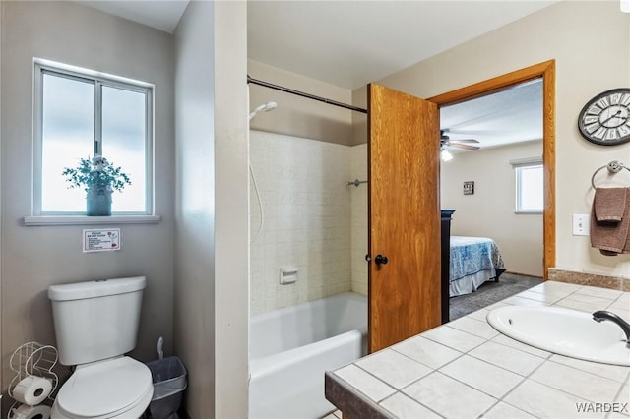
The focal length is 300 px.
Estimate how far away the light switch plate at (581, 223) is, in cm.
159.8
